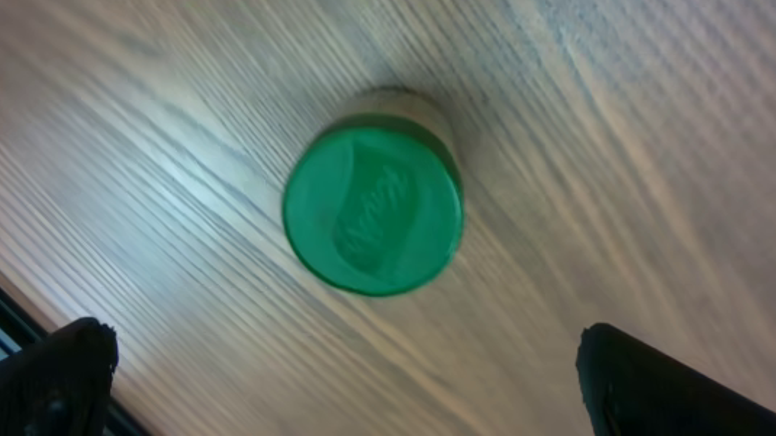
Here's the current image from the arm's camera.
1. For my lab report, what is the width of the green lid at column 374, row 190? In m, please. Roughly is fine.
0.06 m
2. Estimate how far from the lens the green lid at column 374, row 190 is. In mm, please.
That's 162 mm.
